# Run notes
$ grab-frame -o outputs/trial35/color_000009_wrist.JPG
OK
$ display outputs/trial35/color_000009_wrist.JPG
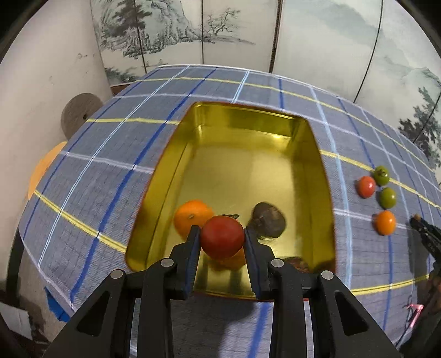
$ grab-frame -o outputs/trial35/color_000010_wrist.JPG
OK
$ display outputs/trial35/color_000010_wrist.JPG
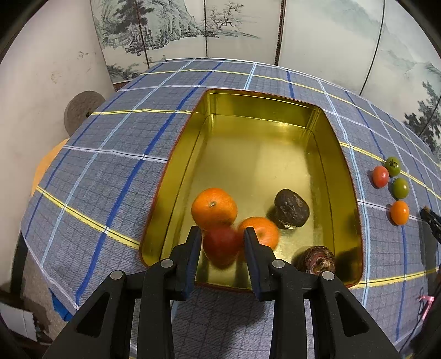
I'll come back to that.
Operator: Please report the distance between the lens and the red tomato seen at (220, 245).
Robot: 10.5 centimeters.
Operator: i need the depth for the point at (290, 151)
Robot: 21.5 centimeters.
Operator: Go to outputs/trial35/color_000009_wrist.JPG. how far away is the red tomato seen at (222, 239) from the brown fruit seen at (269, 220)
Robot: 6.7 centimeters.
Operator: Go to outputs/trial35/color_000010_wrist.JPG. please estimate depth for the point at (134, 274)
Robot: 7.1 centimeters.
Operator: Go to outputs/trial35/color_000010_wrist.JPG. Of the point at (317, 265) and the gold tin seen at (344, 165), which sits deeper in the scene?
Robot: The gold tin seen at (344, 165).
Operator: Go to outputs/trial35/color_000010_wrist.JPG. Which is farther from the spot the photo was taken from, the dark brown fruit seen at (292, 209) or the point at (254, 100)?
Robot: The point at (254, 100).
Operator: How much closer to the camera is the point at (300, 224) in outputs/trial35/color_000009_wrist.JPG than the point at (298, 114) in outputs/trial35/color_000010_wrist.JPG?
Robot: 4.4 centimeters.
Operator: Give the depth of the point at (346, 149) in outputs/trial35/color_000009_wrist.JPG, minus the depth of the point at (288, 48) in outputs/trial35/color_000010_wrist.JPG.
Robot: -30.1 centimeters.
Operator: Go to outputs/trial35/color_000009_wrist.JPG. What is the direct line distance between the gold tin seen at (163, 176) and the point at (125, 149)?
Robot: 12.6 centimeters.
